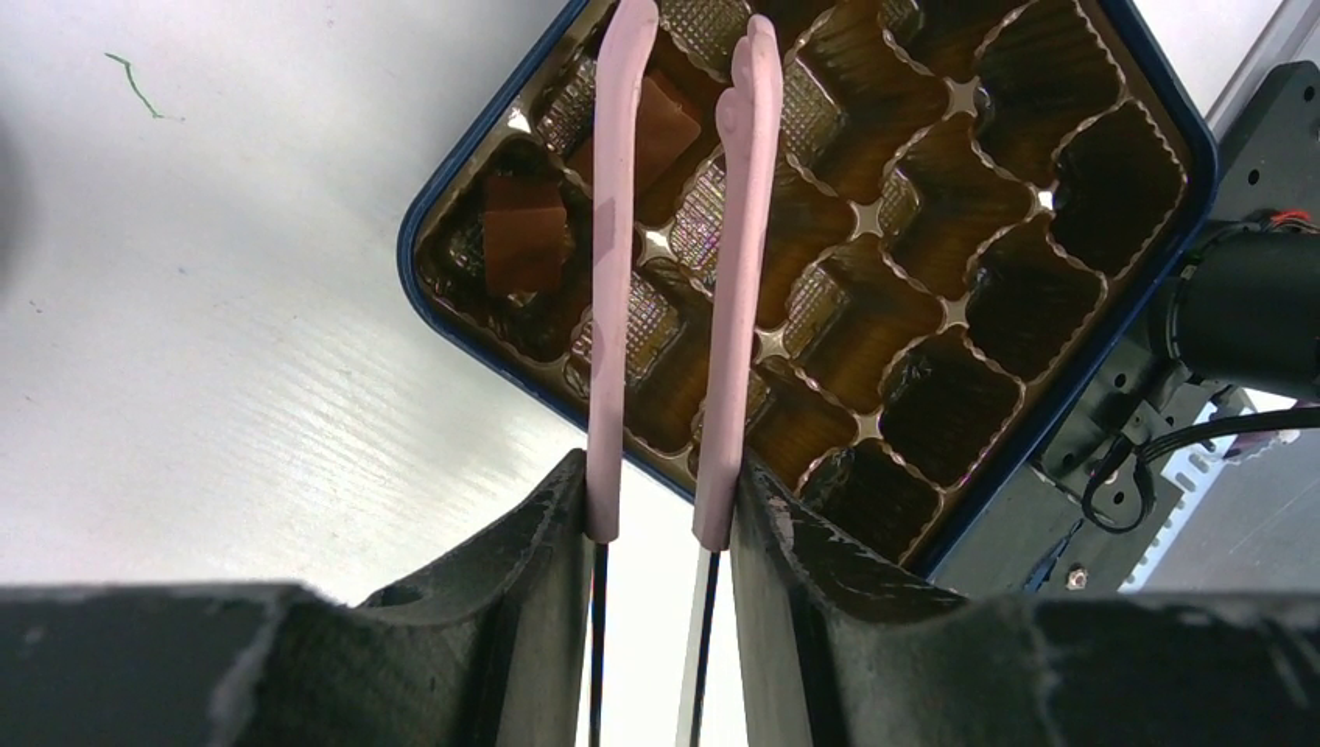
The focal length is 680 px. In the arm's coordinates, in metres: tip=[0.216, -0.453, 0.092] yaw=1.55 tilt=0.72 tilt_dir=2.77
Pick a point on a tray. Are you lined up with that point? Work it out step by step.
Tray: at (997, 171)
Spot straight below the gripper: (629, 423)
Offset right in the image ≈ 0.114 m
Offset up in the image ≈ 0.066 m
Image right, in the arm's axes = (cos(yaw), sin(yaw)) = (cos(1.55), sin(1.55)) = (0.021, 1.000)
Image up, in the arm's axes = (-sin(yaw), cos(yaw)) = (-1.000, 0.021)
Move = offset right · image right + offset up · image up = 0.114 · (0.021, 1.000) + 0.066 · (-1.000, 0.021) = (-0.064, 0.115) m
Target = tip + move = (0.216, -0.453) + (-0.064, 0.115) = (0.152, -0.338) m
Distance to move = √((-0.064)² + 0.115²) = 0.132 m
Lined up (within 0.02 m)? 0.132 ≥ 0.02, so no
